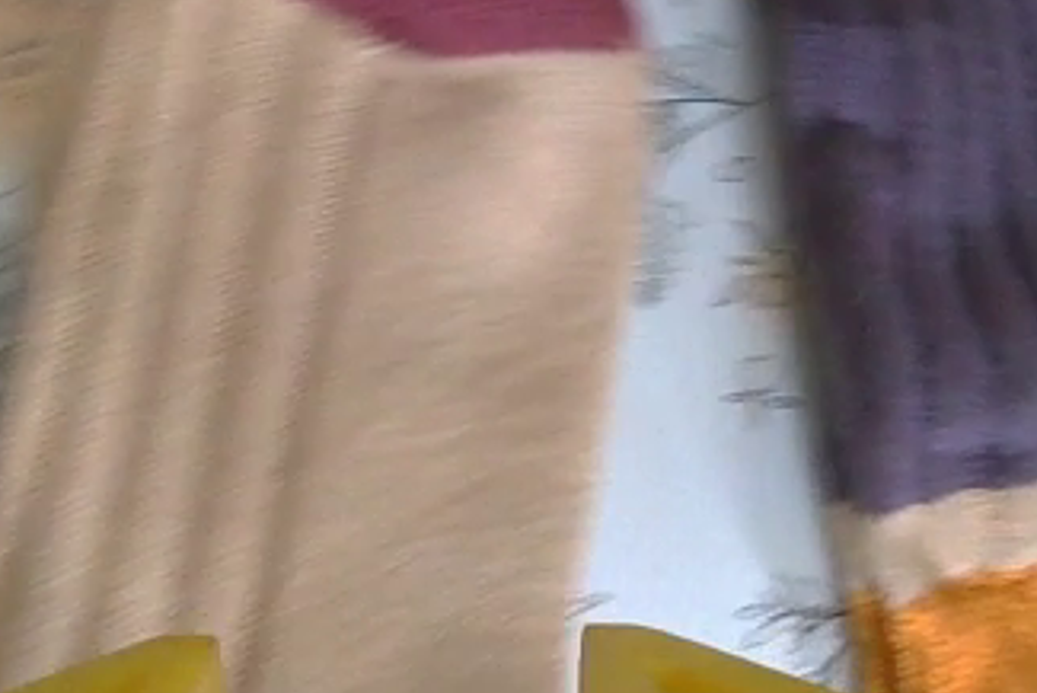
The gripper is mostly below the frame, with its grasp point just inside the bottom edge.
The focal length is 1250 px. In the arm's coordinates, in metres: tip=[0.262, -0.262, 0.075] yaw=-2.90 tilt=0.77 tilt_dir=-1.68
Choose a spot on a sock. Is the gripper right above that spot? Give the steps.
Sock: pixel (301, 432)
Where the gripper would land: (256, 652)
Gap right in the picture ≈ 0.005 m
Gap up in the picture ≈ 0.025 m
Picture right, in the arm's axes = (cos(yaw), sin(yaw)) = (cos(-2.90), sin(-2.90)) = (-0.971, -0.239)
Picture up, in the arm's axes = (-sin(yaw), cos(yaw)) = (0.239, -0.971)
Move = gap right × picture right + gap up × picture up = 0.005 × (-0.971, -0.239) + 0.025 × (0.239, -0.971) = (0.001, -0.025) m
Goal = tip + move = (0.262, -0.262) + (0.001, -0.025) = (0.263, -0.287) m
Distance to move = √(0.001² + (-0.025)²) = 0.025 m
Lined up (within 0.02 m)? 0.025 ≥ 0.02, so no
